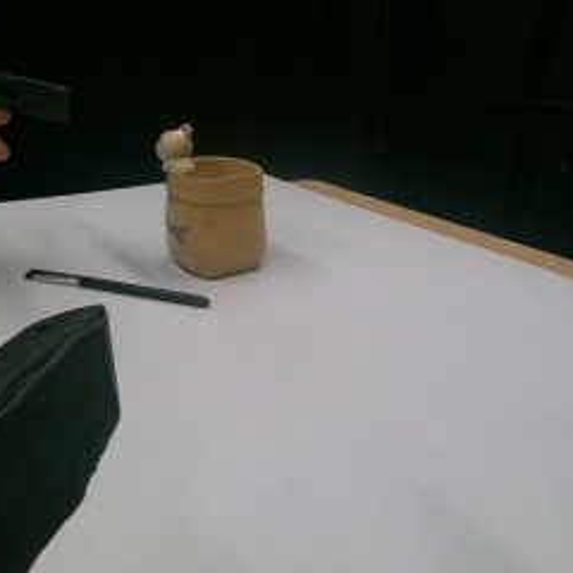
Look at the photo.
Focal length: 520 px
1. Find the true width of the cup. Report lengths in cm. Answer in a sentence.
That'd be about 7.4 cm.
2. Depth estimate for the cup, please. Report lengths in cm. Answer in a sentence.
Its depth is about 37.4 cm.
